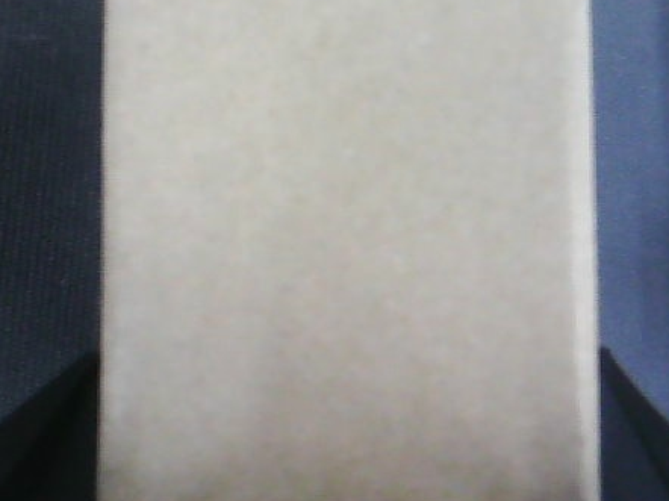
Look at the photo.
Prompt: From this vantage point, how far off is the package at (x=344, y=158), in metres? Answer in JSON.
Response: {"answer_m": 0.080}

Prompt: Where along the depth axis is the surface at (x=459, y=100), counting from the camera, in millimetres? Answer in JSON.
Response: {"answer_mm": 80}

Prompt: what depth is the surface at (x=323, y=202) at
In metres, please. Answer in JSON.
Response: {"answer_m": 0.080}

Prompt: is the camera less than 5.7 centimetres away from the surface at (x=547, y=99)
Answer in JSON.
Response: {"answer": false}

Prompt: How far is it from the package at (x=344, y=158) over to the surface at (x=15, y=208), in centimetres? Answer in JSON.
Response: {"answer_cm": 18.4}

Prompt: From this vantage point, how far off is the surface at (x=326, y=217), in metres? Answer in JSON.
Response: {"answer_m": 0.080}

